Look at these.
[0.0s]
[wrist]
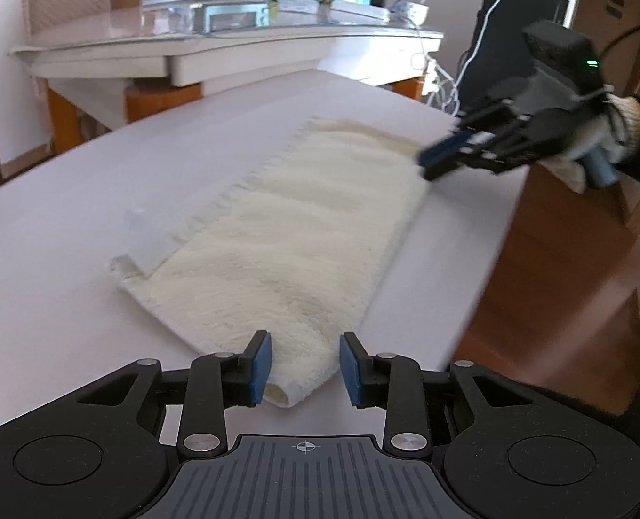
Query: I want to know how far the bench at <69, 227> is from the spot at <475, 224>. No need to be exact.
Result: 33 cm
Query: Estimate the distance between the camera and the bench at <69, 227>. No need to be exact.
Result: 22 cm
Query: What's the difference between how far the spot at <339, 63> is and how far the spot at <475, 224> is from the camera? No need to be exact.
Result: 33 cm
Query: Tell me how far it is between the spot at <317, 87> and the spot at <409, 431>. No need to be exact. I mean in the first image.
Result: 52 cm
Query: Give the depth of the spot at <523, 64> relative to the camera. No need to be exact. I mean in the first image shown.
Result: 90 cm
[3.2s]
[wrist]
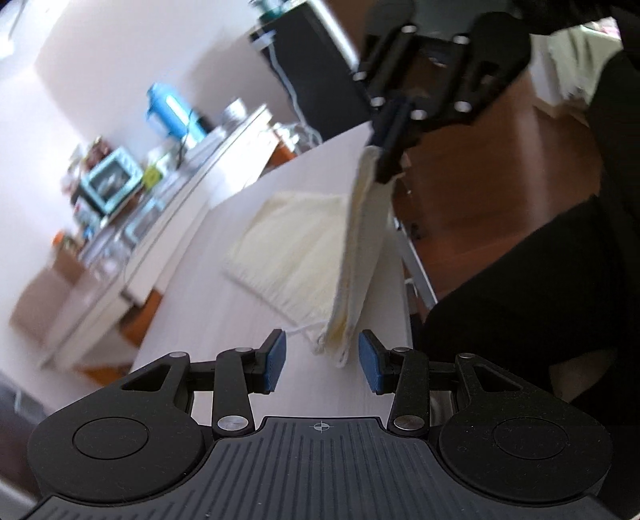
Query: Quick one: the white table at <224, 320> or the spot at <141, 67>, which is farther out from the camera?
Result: the spot at <141, 67>
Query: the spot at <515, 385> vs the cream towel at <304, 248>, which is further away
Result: the cream towel at <304, 248>
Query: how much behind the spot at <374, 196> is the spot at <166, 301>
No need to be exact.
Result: 26 cm
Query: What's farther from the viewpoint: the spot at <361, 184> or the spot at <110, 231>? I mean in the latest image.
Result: the spot at <110, 231>
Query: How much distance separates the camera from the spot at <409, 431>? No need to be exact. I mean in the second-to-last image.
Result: 7 cm
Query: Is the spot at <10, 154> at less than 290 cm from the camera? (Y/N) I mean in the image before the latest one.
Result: Y
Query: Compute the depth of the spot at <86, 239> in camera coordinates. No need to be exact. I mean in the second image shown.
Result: 151 cm
